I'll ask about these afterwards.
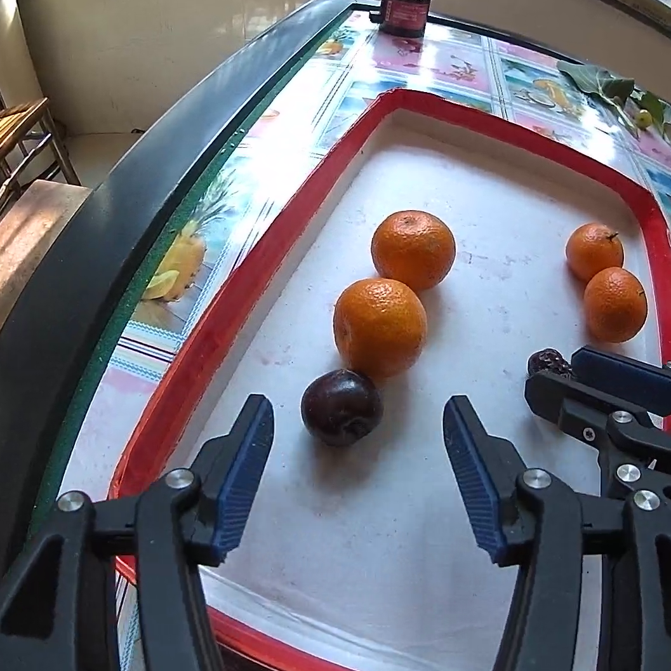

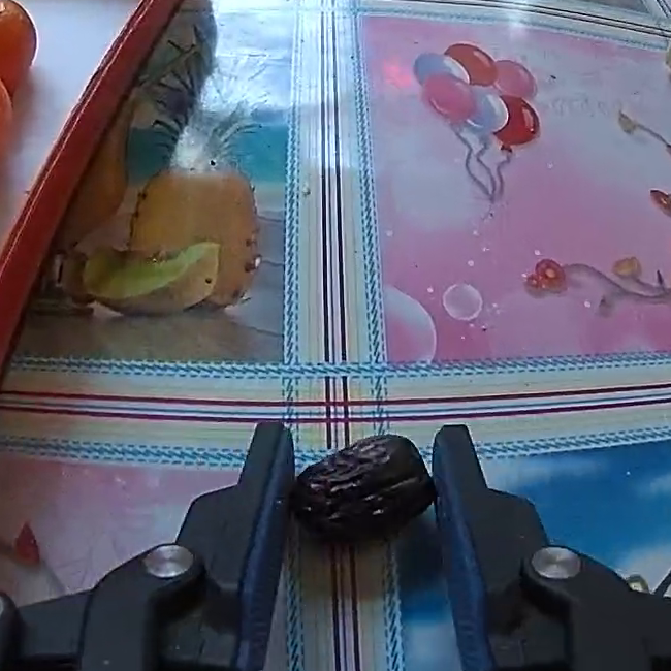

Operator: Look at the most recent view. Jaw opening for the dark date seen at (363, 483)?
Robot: I'd put it at 2.5 cm.
